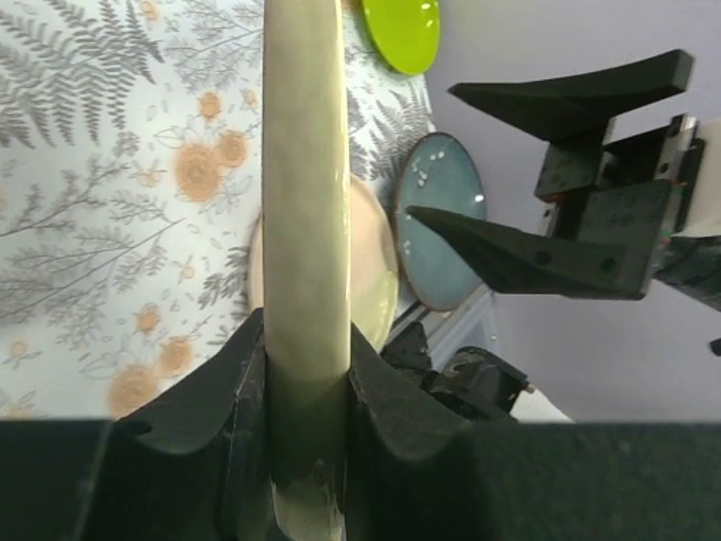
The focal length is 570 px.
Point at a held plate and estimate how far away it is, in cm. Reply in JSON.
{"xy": [303, 192], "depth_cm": 10.2}
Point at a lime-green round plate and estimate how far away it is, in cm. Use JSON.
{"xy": [400, 2], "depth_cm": 63.2}
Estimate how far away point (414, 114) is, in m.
0.671
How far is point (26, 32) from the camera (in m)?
0.345
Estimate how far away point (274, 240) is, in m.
0.104
